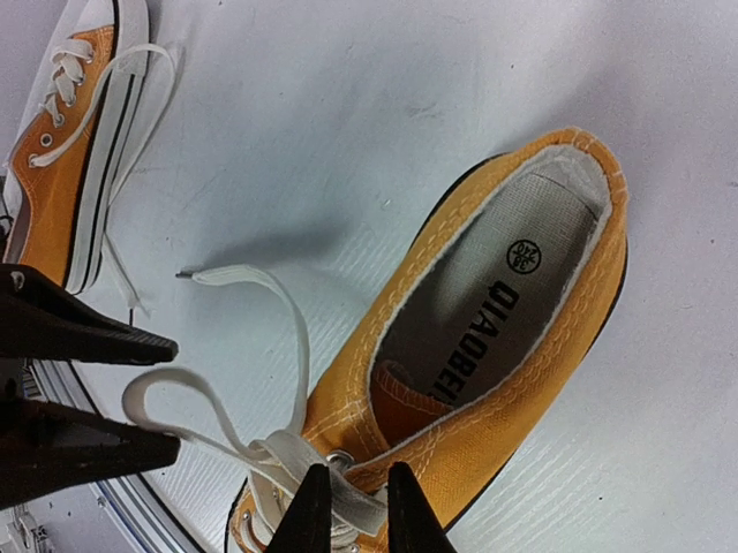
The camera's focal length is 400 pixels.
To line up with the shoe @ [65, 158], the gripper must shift left.
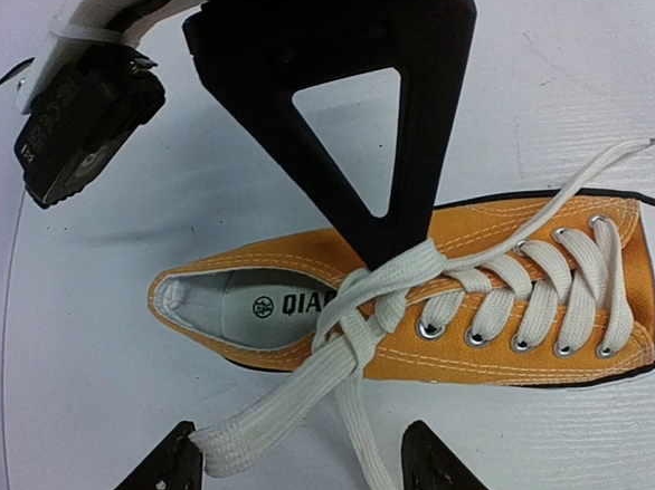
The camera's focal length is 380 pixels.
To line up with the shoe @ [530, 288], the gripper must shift right.
